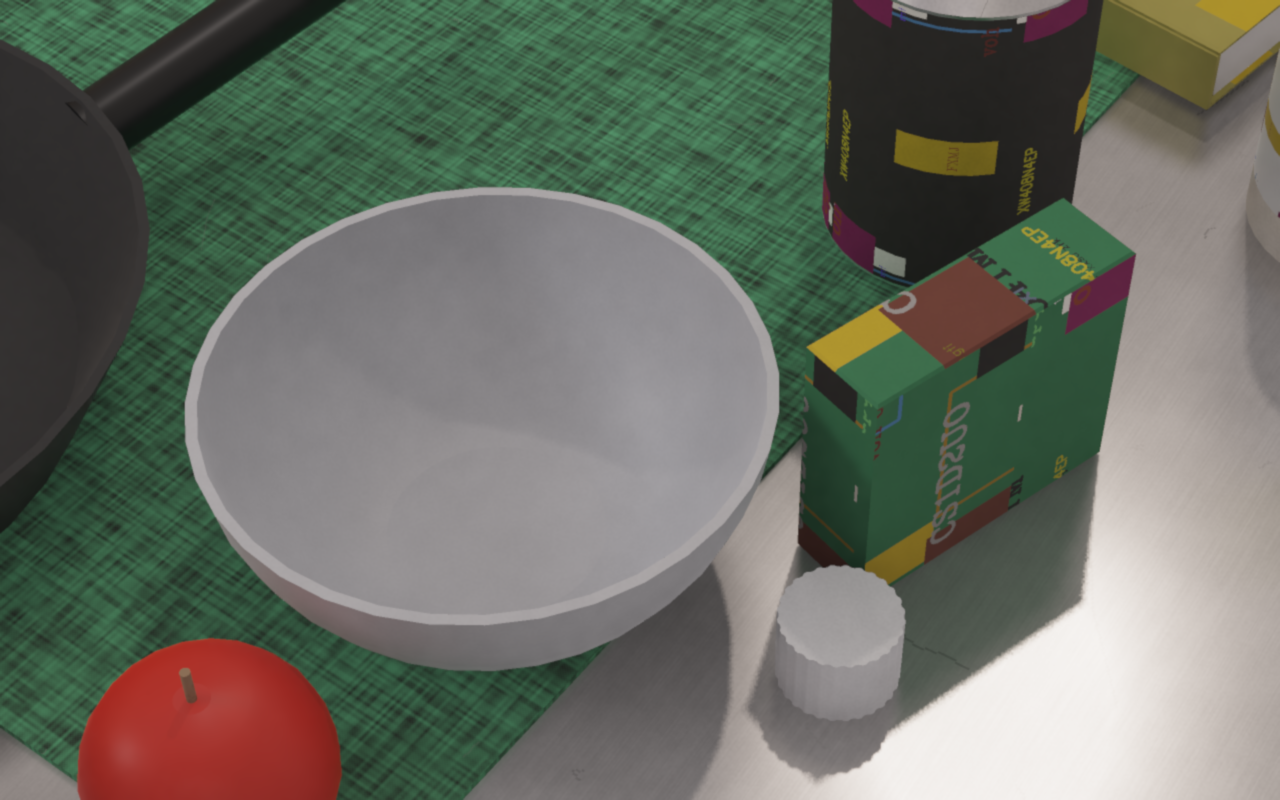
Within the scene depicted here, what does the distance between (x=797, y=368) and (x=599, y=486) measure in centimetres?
7.3

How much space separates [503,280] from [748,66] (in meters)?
0.154

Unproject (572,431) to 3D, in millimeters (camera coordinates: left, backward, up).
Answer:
(19, -664, -9)

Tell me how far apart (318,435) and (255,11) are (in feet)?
0.477

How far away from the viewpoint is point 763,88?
77.1 centimetres

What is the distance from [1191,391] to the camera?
0.681m

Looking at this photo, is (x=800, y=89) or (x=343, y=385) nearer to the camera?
(x=343, y=385)

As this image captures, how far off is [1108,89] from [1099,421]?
6.14 inches

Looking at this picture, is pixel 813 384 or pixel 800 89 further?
pixel 800 89

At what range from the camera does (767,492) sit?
659 millimetres

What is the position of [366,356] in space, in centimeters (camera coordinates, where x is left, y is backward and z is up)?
(7.5, -66.0, 1.2)

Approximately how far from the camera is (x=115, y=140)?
691 millimetres

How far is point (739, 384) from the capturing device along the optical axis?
62.6 cm

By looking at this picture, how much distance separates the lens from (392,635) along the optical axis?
1.844 feet

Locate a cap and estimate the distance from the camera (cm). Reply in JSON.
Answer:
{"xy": [839, 642], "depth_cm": 59.6}

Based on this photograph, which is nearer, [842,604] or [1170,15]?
[842,604]

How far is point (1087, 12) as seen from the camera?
641 mm

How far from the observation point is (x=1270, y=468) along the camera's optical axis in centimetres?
66.1
